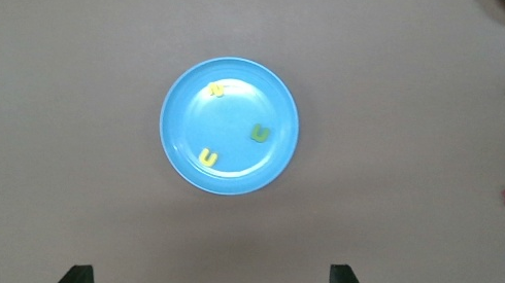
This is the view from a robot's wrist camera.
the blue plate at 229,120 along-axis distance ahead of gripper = 17 in
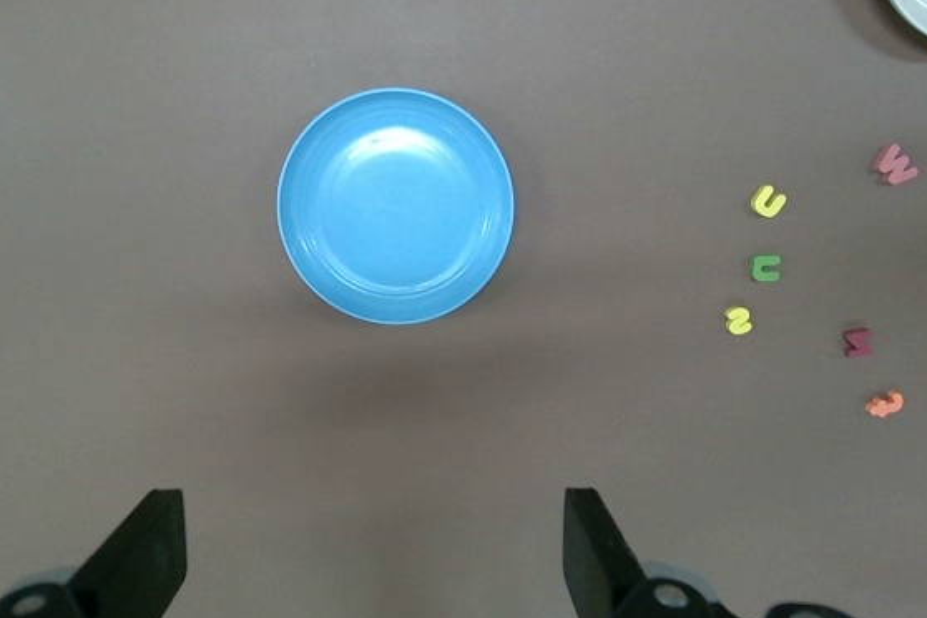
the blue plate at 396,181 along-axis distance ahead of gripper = 16 in
